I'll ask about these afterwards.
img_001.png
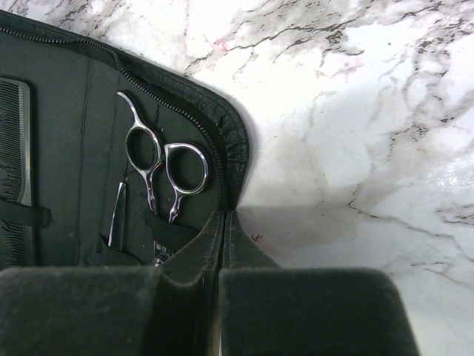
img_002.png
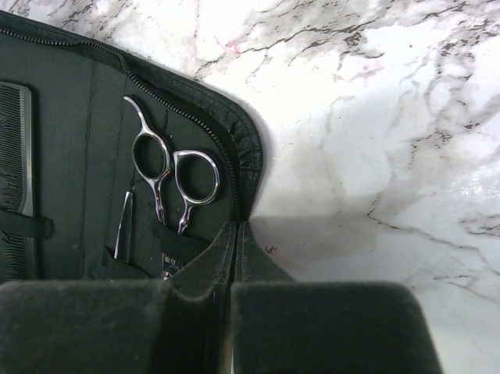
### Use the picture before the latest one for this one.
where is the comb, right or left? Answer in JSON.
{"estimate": "left"}

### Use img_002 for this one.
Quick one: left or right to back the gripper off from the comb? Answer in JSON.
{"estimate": "right"}

